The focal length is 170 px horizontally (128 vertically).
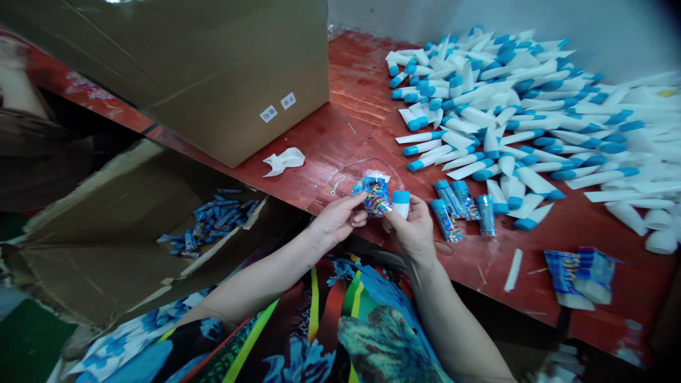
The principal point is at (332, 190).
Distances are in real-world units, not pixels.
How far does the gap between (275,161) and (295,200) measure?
127mm

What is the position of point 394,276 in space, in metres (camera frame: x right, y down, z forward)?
(0.144, 0.263, 0.385)

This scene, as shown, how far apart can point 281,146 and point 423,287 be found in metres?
0.487

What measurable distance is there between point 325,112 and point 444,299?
60.0 cm

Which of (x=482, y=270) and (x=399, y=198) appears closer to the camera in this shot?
(x=399, y=198)

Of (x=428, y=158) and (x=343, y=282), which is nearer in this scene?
(x=343, y=282)

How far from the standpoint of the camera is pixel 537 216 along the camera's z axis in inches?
13.63

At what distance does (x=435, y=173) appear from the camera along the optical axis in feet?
1.333

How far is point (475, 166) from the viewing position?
0.393 metres

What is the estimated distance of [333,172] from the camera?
1.346 ft

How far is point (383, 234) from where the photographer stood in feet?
1.137

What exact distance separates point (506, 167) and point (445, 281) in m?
0.353

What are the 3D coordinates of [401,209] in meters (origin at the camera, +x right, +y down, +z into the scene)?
(0.116, 0.041, 0.282)

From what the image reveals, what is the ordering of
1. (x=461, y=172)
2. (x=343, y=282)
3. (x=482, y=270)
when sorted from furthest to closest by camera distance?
1. (x=461, y=172)
2. (x=482, y=270)
3. (x=343, y=282)

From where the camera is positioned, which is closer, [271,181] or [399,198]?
[399,198]

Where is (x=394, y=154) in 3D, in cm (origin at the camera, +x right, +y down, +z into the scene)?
(15.9, -12.4, 42.8)

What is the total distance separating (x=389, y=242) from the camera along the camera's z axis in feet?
1.128

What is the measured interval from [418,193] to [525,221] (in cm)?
21.9

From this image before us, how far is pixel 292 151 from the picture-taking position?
1.367 ft

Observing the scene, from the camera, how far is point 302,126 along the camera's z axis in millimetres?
466

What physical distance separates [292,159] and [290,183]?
7.4 centimetres

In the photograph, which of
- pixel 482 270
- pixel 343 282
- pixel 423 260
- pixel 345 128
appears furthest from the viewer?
pixel 345 128

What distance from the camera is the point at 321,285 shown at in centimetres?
29.8
